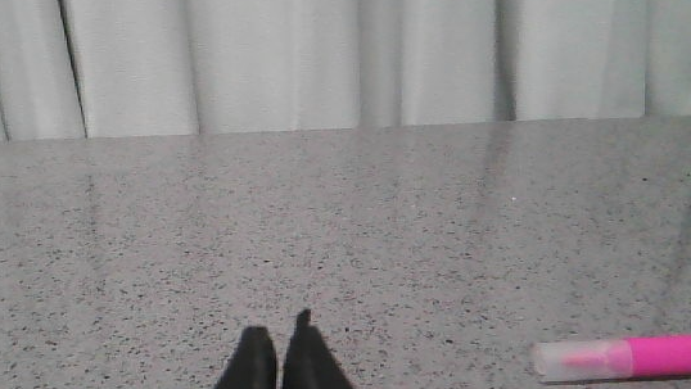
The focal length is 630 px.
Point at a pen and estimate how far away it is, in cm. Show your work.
Location: (614, 358)
Edge pixels: (611, 339), (613, 380)
Size in the image = √((613 - 611)² + (380 - 339)²) = 41 px
Real size ≈ 1.6 cm
Distance from the camera = focal length · real size / size in the image = 630 · 1.6 / 41 = 24.6 cm
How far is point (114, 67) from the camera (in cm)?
58.7
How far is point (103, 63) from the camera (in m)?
0.586
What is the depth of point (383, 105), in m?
0.639
